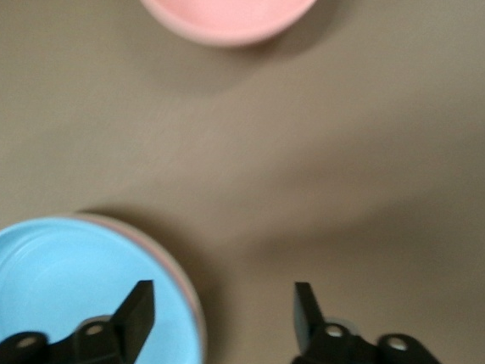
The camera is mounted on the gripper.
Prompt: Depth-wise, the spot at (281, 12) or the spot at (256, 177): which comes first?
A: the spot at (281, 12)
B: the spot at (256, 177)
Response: A

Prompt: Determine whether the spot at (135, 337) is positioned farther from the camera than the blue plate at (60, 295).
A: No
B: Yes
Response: A

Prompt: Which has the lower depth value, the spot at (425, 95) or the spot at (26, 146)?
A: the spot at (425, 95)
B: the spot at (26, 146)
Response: A

